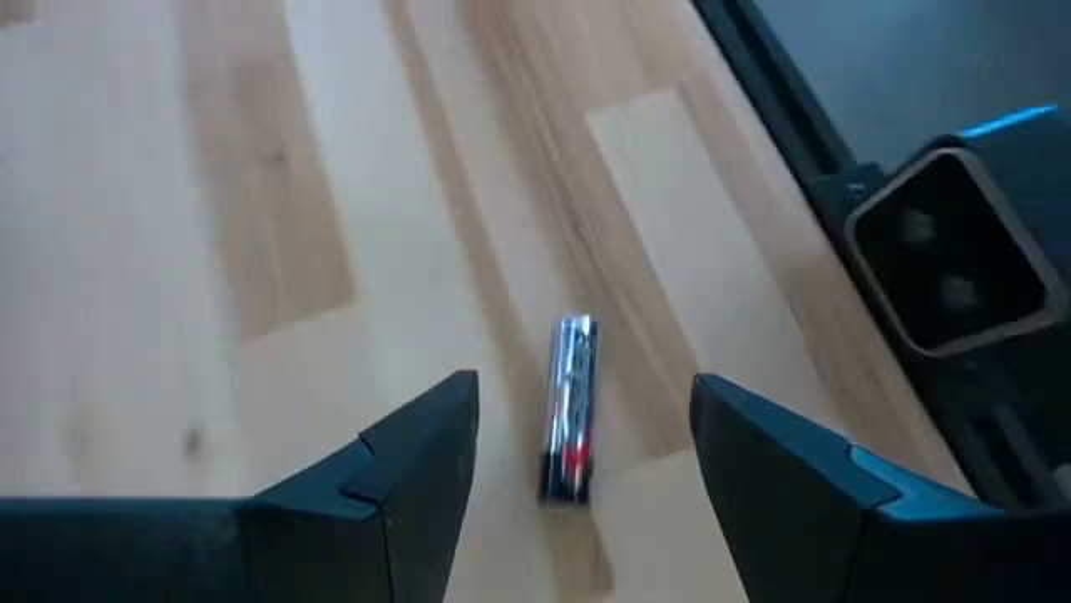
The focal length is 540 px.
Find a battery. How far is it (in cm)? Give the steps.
Position in the image: (574, 345)
Edges: (564, 503), (579, 316)
Size in the image = √((579 − 564)² + (503 − 316)²) = 188 px
Physical size ≈ 4.8 cm
Distance = focal length × physical size ÷ size in the image = 540 × 4.8 ÷ 188 = 13.8 cm
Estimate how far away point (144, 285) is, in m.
0.168
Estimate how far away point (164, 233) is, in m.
0.174
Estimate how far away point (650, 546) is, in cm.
14.2
